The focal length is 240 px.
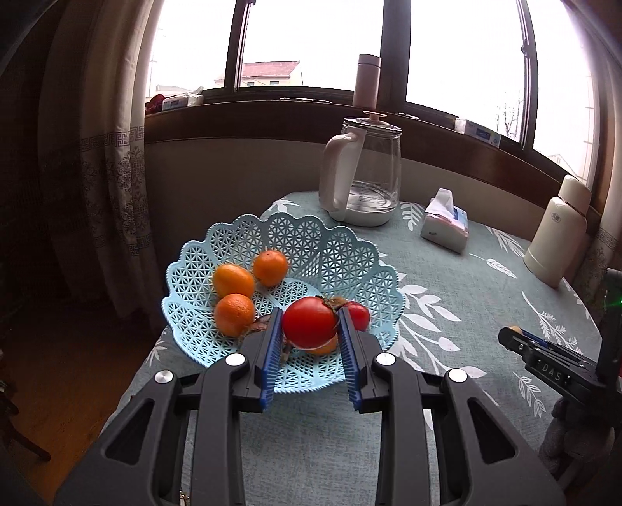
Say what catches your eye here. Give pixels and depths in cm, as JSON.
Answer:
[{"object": "small red fruit", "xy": [359, 315], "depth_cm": 19.8}, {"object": "pink bottle", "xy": [366, 82], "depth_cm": 49.5}, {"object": "red persimmon", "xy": [310, 322], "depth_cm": 10.9}, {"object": "curtain", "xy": [113, 175], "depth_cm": 58.2}, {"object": "light-blue lattice fruit basket", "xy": [311, 241], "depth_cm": 29.5}]

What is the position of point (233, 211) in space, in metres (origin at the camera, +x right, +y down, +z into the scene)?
(-0.245, -0.142, 0.747)

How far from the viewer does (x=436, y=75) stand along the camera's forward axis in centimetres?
53.5

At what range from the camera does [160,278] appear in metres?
0.89

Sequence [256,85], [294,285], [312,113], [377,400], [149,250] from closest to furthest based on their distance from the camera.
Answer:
[377,400] → [294,285] → [312,113] → [256,85] → [149,250]

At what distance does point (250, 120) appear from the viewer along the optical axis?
592mm

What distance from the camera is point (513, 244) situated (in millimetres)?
450

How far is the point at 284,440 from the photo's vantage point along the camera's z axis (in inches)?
5.30

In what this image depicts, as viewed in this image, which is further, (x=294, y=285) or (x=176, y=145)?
(x=176, y=145)

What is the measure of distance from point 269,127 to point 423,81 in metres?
0.53

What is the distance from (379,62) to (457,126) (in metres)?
0.29

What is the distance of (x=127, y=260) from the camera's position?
2.444 ft

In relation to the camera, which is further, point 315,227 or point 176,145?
point 176,145

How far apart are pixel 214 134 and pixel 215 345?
0.67 metres

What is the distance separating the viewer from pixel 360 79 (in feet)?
1.63

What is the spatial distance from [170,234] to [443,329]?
3.131 feet

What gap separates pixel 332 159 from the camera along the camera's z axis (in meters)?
0.34

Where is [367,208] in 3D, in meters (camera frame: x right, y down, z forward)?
(0.106, -0.086, 0.424)
